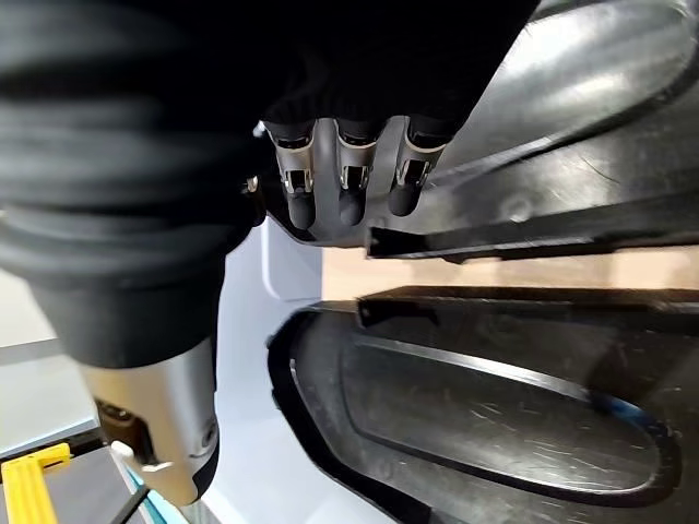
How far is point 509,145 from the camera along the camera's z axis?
138 millimetres

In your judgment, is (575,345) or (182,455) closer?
(182,455)

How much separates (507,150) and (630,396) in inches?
4.06

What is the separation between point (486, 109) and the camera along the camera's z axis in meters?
0.14

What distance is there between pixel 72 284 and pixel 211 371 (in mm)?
33

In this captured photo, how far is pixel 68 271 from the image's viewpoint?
4.7 centimetres

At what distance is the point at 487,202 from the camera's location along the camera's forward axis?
0.483 feet

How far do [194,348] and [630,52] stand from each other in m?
0.16

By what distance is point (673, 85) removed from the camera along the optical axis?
0.350 feet

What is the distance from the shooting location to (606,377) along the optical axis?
0.13 metres

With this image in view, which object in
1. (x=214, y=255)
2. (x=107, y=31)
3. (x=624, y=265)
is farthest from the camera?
(x=624, y=265)

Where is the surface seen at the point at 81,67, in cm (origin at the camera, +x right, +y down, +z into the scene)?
(-2.7, -2.2, 3.6)

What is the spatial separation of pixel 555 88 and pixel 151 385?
0.16m

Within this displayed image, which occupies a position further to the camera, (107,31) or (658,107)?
(658,107)

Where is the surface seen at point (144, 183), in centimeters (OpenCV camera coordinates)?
(-2.5, -1.3, 4.5)

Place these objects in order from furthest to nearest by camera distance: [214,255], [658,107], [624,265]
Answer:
1. [624,265]
2. [658,107]
3. [214,255]

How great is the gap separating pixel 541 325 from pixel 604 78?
3.60 inches

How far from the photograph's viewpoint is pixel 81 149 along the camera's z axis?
0.136 feet

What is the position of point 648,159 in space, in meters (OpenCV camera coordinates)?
(0.104, -0.040, 0.113)

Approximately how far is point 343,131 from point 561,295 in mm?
116

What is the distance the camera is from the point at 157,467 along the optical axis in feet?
0.26

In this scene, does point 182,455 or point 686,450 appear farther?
point 686,450

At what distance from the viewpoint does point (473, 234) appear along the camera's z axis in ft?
0.48
